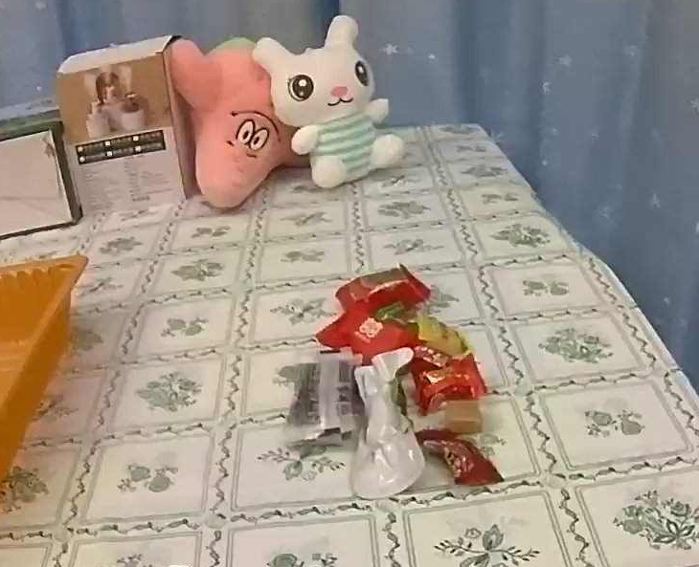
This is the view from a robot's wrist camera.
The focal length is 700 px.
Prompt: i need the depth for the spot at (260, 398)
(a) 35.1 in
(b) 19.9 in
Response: b

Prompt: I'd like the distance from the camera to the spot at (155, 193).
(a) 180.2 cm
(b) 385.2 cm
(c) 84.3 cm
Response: c

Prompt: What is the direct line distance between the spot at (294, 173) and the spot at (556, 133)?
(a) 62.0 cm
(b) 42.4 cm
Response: b

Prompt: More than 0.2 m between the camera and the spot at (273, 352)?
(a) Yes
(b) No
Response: a

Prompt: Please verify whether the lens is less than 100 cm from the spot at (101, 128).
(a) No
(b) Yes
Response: b

